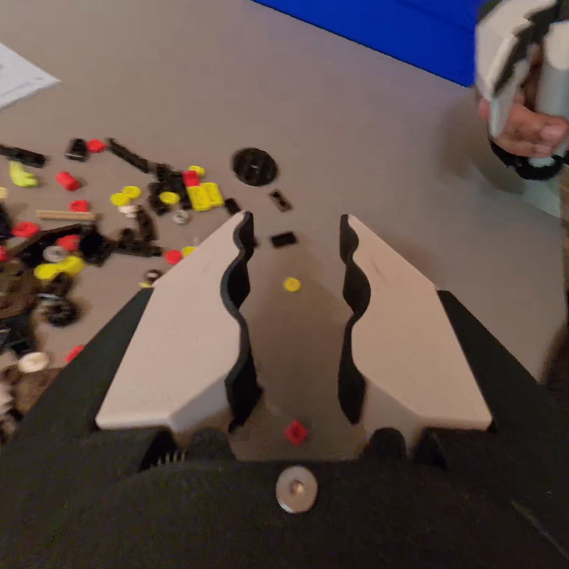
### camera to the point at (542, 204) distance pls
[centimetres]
30.0cm

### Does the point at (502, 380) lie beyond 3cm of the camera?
yes

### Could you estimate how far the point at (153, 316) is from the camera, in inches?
3.5in

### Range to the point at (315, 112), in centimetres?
27.5cm

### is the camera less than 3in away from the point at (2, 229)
no

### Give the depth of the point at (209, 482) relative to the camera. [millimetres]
55mm

